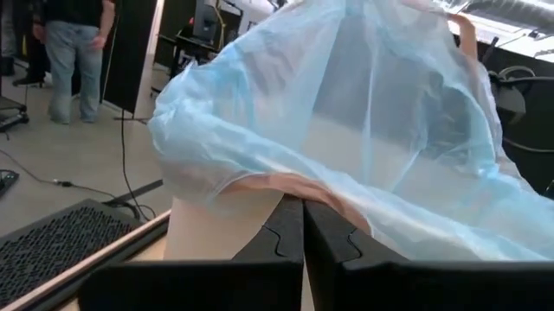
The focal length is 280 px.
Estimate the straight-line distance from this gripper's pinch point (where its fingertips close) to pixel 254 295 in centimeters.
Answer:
7.5

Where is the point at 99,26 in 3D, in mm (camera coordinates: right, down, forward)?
(-1574, -1157, 2425)

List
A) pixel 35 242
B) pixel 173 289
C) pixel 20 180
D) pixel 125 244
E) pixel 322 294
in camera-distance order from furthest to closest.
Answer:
pixel 20 180
pixel 35 242
pixel 125 244
pixel 322 294
pixel 173 289

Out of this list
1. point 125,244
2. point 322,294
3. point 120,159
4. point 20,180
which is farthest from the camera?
point 120,159

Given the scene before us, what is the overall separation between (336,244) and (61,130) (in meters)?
3.180

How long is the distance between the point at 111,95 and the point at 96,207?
3051 millimetres

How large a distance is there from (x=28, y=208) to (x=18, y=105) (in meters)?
1.485

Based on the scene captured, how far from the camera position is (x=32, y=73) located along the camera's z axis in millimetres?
3191

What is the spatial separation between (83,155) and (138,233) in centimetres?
224.9

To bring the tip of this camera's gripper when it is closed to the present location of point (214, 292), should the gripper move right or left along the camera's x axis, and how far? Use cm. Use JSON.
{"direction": "left", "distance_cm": 1.8}

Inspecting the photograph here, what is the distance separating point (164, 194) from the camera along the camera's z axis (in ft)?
6.861

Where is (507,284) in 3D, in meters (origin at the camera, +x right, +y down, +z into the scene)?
(0.029, 0.016, 0.036)

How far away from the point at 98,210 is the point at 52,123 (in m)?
2.385

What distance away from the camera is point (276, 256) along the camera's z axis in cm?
6.0

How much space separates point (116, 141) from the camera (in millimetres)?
2677

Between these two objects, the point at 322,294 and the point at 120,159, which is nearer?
the point at 322,294

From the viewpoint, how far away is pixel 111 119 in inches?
122.12

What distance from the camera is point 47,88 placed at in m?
3.351

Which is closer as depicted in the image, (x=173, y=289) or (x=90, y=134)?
(x=173, y=289)

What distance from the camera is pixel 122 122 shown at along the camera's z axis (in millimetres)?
3181

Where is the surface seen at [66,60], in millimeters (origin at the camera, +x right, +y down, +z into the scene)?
(-1864, -863, 2427)

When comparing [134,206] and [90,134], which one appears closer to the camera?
[134,206]

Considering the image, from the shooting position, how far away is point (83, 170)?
6.733 ft

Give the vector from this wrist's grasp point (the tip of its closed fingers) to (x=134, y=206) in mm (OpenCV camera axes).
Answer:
(-958, 299, 1719)

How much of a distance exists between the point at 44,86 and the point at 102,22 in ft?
5.440

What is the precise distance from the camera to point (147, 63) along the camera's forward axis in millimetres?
3319

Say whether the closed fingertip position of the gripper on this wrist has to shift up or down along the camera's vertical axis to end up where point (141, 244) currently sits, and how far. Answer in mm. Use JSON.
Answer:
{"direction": "down", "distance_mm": 115}
